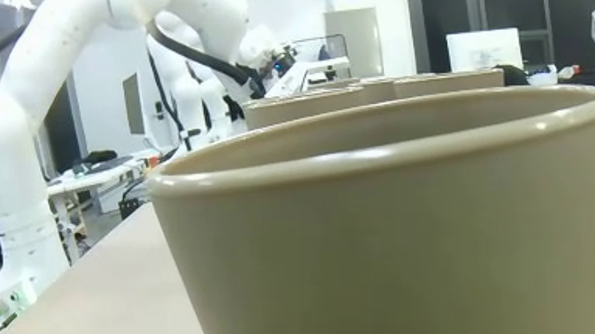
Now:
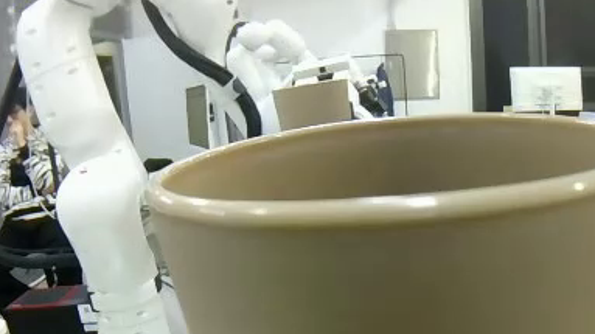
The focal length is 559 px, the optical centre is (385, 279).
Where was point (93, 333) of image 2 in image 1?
hidden
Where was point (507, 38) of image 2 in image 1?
[446, 8]
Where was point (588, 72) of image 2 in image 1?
[530, 35]
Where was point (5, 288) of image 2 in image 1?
out of view
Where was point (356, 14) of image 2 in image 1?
[294, 0]
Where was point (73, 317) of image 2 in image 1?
hidden
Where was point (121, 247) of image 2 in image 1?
[14, 171]
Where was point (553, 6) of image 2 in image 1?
out of view
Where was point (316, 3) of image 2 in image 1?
out of view
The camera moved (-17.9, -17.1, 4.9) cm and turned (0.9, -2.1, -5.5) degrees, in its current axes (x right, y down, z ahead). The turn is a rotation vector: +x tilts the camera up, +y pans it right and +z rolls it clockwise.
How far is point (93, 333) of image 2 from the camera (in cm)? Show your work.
In image 1: hidden, so can't triangulate
Depth by eye ~ 201.6 cm
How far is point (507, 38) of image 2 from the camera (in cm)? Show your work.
In image 1: (446, 8)
Lens distortion: too large to triangulate
Depth by eye ~ 527.0 cm
